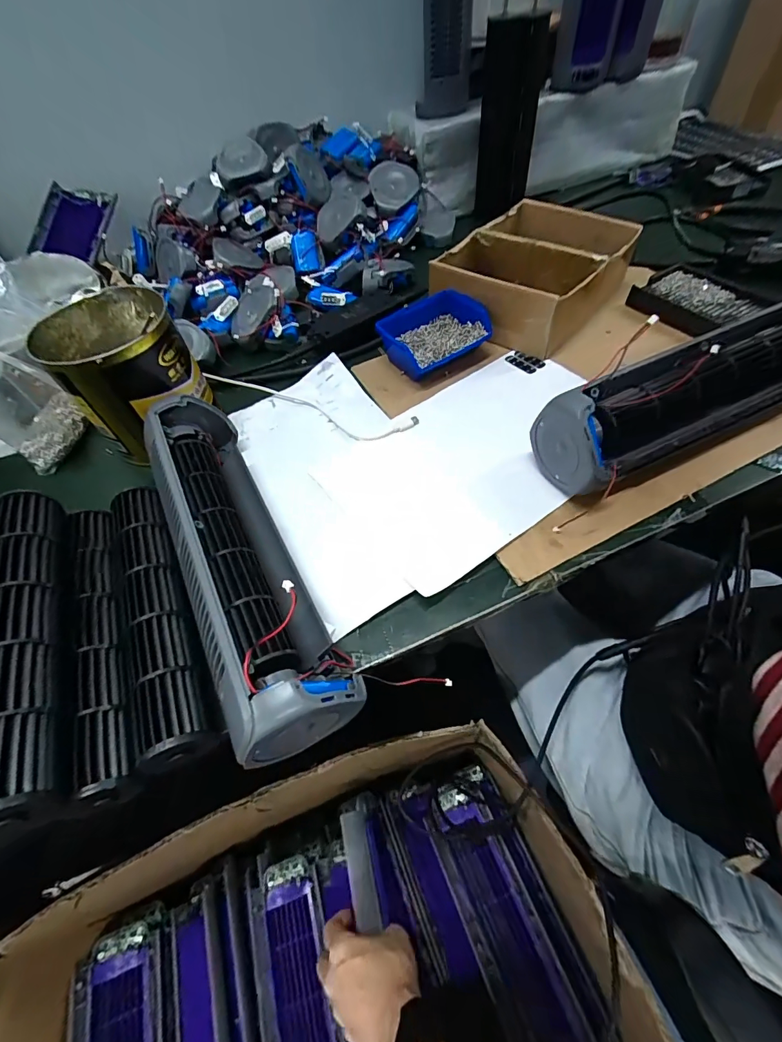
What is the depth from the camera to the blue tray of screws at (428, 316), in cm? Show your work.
Edges: (388, 359), (483, 305)
Physical size parallel to the image plane ~ 12.6 cm
Size in the image = sqrt((483 - 388)**2 + (359 - 305)**2) = 109 px
Focal length ~ 420 px
Distance = focal length * physical size / size in the image = 420 * 12.6 / 109 = 48.6 cm
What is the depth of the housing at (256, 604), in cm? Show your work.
Edges: (186, 396), (297, 755)
Physical size parallel to the image plane ~ 29.0 cm
Size in the image = sqrt((297 - 186)**2 + (755 - 396)**2) = 376 px
Distance = focal length * physical size / size in the image = 420 * 29.0 / 376 = 32.4 cm
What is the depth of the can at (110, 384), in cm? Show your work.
Edges: (30, 331), (148, 460)
Physical size parallel to the image plane ~ 17.8 cm
Size in the image = sqrt((148 - 30)**2 + (460 - 331)**2) = 175 px
Distance = focal length * physical size / size in the image = 420 * 17.8 / 175 = 42.7 cm
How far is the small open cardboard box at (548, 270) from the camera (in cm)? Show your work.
Edges: (599, 214), (493, 344)
Physical size parallel to the image plane ~ 21.2 cm
Size in the image = sqrt((599 - 493)**2 + (344 - 214)**2) = 168 px
Distance = focal length * physical size / size in the image = 420 * 21.2 / 168 = 53.0 cm
